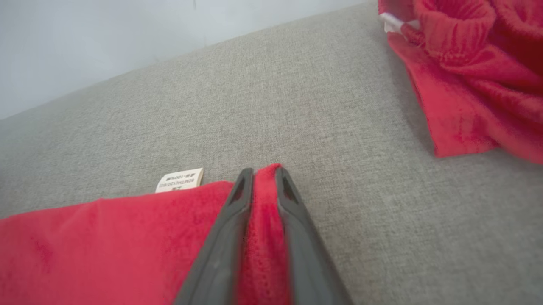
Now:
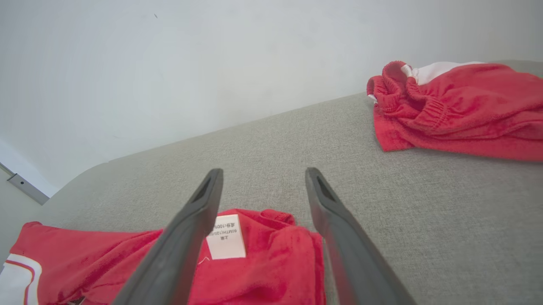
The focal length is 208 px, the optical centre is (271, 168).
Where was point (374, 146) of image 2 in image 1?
[409, 139]
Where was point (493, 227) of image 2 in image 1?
out of view
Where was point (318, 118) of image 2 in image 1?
[282, 60]
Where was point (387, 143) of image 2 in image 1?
[449, 142]
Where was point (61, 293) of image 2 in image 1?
out of view
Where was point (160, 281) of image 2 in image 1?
on the gripper
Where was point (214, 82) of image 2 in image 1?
out of view
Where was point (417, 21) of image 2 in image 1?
out of view
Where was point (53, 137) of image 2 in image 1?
out of view
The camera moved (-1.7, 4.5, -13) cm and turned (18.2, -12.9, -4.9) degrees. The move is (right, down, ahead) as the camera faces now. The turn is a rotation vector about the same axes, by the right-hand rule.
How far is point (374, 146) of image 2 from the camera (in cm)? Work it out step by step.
Match in image 1: (409, 139)
Lens distortion: small
Corrected for the turn = (409, 139) rotated by (-18.2, 12.9, 4.9) degrees = (493, 224)
Parallax in x = 493 − 374 = 119 px
Pixels from centre = 493 − 271 = 222 px
Depth = (focal length × move right − pixels from centre × move ahead) / parallax = (208 × (-1.7) − 222 × (-13)) / 119 = (-353.6 − (-2886)) / 119 = 2532.4 / 119 = 21.3 cm
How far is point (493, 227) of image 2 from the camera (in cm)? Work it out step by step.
Match in image 1: out of view, so can't triangulate
Depth by eye ≈ 12.6 cm
